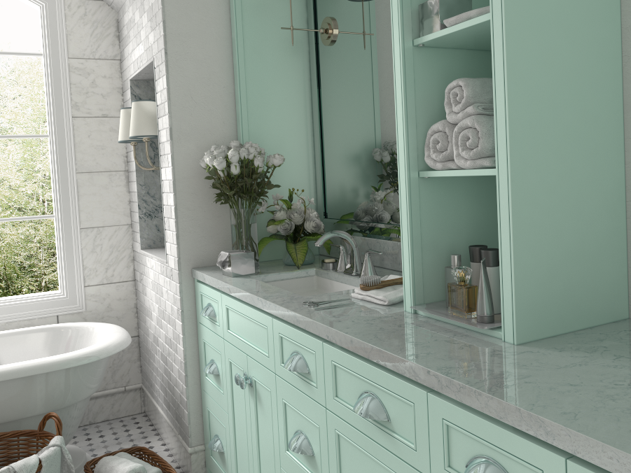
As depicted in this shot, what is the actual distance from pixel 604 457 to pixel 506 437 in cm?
24

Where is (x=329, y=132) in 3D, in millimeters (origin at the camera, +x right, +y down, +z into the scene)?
(75, -556, 3289)

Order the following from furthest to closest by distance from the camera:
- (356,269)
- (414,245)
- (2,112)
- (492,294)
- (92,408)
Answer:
(2,112) → (92,408) → (356,269) → (414,245) → (492,294)

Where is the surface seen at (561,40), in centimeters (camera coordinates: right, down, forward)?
(65, -52, 160)

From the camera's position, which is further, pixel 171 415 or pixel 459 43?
pixel 171 415

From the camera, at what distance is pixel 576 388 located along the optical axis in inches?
50.1

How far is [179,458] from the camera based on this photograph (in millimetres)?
3562

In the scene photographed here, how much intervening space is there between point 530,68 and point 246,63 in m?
1.97

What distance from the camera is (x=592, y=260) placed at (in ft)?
5.57

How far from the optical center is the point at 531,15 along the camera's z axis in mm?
1543

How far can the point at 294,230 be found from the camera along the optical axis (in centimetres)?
313

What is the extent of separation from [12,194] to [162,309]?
5.95 metres

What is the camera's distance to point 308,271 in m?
3.04

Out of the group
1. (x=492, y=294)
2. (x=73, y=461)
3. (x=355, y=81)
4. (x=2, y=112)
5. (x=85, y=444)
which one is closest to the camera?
(x=492, y=294)

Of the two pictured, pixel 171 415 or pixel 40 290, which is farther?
pixel 40 290

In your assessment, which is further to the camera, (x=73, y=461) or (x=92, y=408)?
(x=92, y=408)

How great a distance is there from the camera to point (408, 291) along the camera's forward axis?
78.7 inches

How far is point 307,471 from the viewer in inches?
84.6

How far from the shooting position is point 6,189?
8.48m

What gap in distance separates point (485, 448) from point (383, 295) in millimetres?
873

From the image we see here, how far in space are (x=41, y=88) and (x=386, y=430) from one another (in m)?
8.37

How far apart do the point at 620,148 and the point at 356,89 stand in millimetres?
1509

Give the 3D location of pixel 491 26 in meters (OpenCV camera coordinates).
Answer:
(0.45, -0.54, 1.54)
